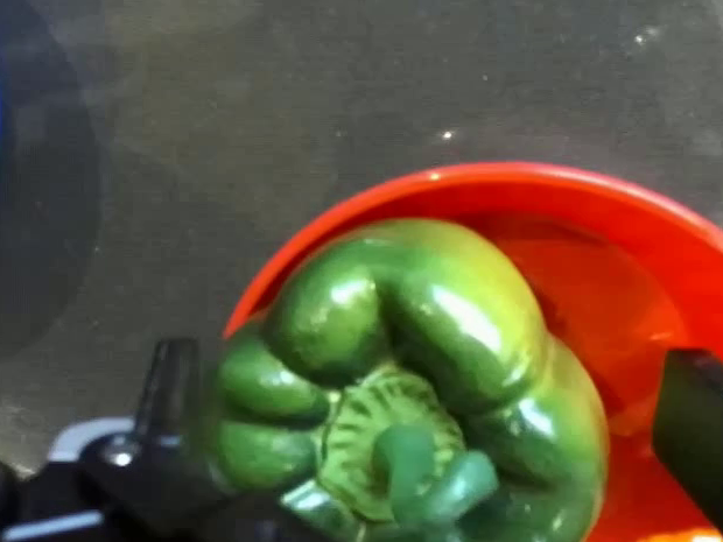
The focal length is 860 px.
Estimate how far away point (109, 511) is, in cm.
10.8
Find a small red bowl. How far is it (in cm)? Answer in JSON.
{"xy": [648, 283], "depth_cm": 21.4}
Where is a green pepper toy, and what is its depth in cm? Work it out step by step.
Pixel: (409, 415)
Endpoints: (220, 402), (590, 381)
Size in pixels = sqrt((590 - 220)^2 + (402 - 381)^2) = 371 px
Actual size ≈ 7.1 cm
Depth = focal length * actual size / size in pixels = 860 * 7.1 / 371 = 16.5 cm
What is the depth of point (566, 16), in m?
0.202
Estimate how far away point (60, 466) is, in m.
0.122
